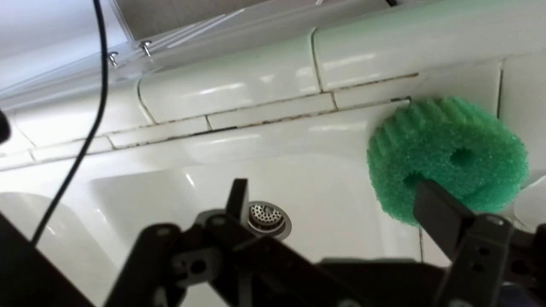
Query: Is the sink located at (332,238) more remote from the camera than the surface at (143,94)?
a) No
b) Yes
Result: b) Yes
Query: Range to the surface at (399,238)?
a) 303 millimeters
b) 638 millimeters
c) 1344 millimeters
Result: a) 303 millimeters
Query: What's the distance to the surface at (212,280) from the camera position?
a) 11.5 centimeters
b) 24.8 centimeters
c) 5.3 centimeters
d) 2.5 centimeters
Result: a) 11.5 centimeters
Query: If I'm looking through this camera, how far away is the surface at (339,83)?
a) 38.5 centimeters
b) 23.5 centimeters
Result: b) 23.5 centimeters
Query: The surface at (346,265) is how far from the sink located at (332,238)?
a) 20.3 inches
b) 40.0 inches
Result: a) 20.3 inches
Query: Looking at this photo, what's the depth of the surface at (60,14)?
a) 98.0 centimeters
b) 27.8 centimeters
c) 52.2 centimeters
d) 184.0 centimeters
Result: a) 98.0 centimeters
